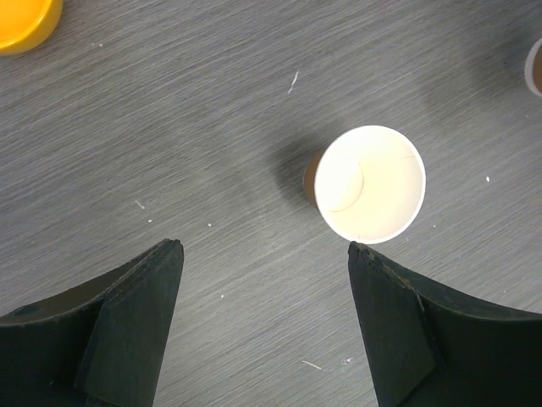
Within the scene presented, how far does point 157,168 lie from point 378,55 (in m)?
0.24

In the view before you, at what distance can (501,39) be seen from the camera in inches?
13.75

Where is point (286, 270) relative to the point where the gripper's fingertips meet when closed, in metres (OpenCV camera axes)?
(0.018, 0.048, 0.190)

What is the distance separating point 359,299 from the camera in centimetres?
12.8

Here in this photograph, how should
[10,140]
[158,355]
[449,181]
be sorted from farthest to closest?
[449,181], [10,140], [158,355]

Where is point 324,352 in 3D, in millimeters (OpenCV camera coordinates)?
(57, 158, 356)

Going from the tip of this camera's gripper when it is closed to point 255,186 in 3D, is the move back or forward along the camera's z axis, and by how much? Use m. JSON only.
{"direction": "forward", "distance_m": 0.175}

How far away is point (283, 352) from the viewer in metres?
0.35

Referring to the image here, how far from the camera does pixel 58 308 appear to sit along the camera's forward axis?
73 mm

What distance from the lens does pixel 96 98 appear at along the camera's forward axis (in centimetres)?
29.3

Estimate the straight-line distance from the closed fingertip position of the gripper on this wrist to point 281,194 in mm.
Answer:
183

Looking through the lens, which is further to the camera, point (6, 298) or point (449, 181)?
point (449, 181)

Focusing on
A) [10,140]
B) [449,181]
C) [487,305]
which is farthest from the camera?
[449,181]

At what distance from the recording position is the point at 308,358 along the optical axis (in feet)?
1.16

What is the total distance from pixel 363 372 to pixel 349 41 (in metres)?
0.35

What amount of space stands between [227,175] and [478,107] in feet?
0.91

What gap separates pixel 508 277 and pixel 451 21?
0.29 metres

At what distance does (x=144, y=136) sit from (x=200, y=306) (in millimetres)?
171

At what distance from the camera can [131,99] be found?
0.30 metres

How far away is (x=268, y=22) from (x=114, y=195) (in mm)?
215

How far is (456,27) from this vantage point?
1.115ft

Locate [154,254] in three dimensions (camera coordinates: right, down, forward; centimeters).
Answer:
(-4.2, 1.8, 11.9)

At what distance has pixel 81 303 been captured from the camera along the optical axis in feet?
0.25

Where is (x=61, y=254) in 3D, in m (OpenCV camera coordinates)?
(-0.193, 0.045, 0.302)

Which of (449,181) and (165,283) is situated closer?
(165,283)

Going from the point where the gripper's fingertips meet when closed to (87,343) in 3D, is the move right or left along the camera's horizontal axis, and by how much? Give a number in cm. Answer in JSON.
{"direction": "left", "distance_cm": 3.6}

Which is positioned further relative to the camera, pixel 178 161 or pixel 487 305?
pixel 178 161
